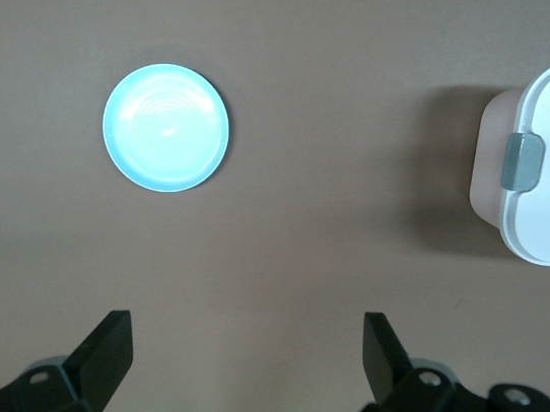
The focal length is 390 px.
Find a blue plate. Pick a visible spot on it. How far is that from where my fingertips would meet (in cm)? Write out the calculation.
Where the fingertips would meet: at (247, 334), depth ≈ 16.4 cm
Blue plate: at (165, 118), depth ≈ 58.4 cm
Forward = object depth − fingertip depth = 58.4 − 16.4 = 42.0 cm
Right of the fingertips ≈ -14.8 cm
Down from the fingertips ≈ -16.3 cm
Distance = √(forward² + right² + down²) = √(42.0² + (-14.8)² + (-16.3)²) = 47.4 cm
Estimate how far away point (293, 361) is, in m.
0.649
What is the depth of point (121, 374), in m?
0.142
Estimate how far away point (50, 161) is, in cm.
60.3
